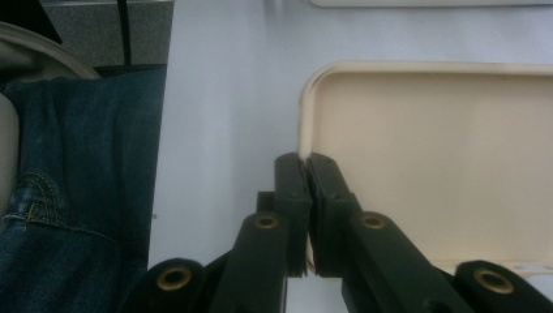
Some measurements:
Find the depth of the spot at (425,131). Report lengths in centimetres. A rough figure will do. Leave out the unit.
13
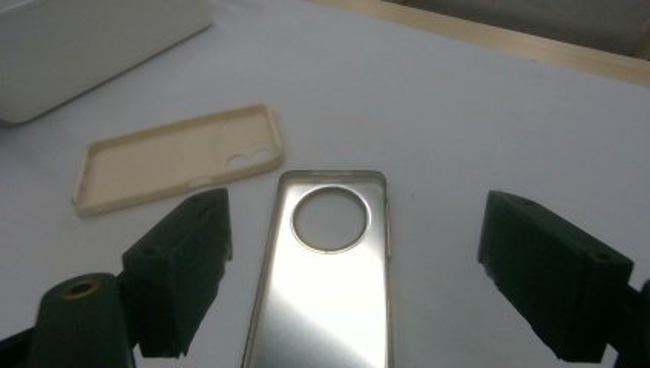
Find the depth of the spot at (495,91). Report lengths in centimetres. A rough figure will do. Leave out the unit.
31
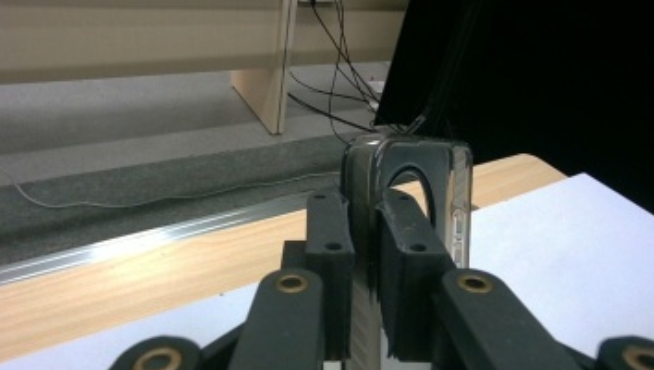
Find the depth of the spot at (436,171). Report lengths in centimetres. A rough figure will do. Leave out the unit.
12
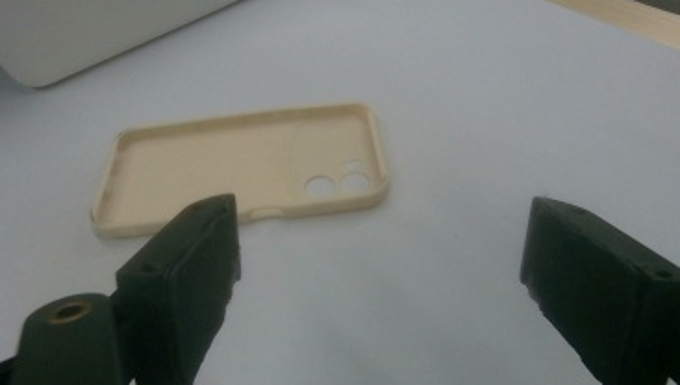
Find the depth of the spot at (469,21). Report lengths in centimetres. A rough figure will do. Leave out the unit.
33
